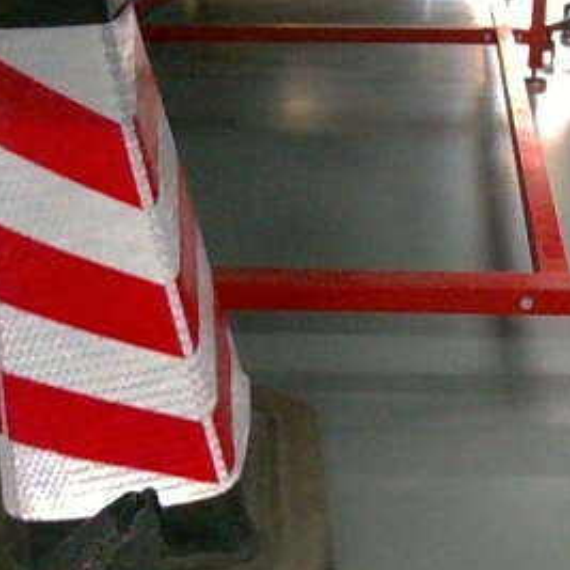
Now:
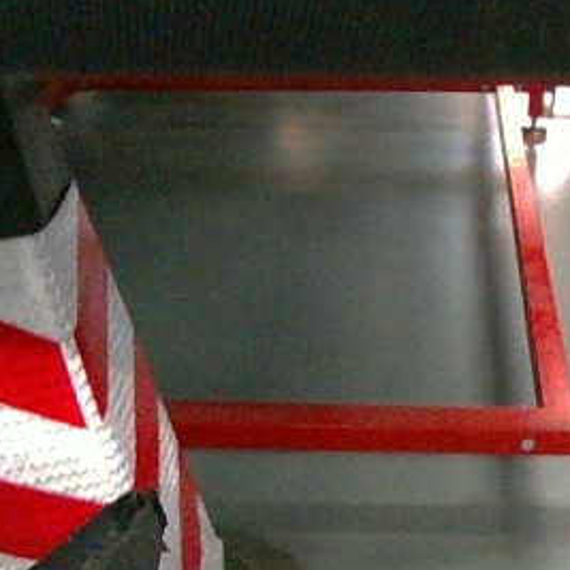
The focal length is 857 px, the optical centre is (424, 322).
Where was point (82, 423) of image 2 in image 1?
[137, 203]
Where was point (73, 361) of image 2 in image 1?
[132, 144]
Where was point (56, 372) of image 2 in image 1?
[118, 152]
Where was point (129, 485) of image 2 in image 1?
[176, 271]
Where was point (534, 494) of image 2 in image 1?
[532, 364]
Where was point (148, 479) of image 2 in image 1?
[189, 276]
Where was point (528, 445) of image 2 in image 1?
[526, 303]
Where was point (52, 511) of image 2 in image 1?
[109, 285]
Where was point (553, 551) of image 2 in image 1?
[550, 407]
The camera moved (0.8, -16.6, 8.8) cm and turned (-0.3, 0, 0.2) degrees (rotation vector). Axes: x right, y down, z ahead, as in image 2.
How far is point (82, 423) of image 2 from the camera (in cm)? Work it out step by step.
In image 1: (137, 203)
Lens distortion: small
Without the rotation = (137, 203) rotated by (0.3, 0, -0.2) degrees = (136, 199)
Disparity in y = 199 - 423 = -224 px
Pixels from centre = 199 - 322 = -123 px
Depth = (focal length * move down - pixels from centre * move ahead) / disparity = (857 * (-16.6) - (-123) * 8.8) / (-224) = (-14226.2 - (-1082.4)) / (-224) = -13143.8 / (-224) = 58.7 cm
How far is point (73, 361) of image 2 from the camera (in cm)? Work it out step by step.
In image 1: (132, 144)
Lens distortion: small
Without the rotation = (132, 144) rotated by (0.3, 0, -0.2) degrees = (131, 140)
Disparity in y = 140 - 361 = -221 px
Pixels from centre = 140 - 322 = -182 px
Depth = (focal length * move down - pixels from centre * move ahead) / disparity = (857 * (-16.6) - (-182) * 8.8) / (-221) = (-14226.2 - (-1601.6)) / (-221) = -12624.6 / (-221) = 57.1 cm
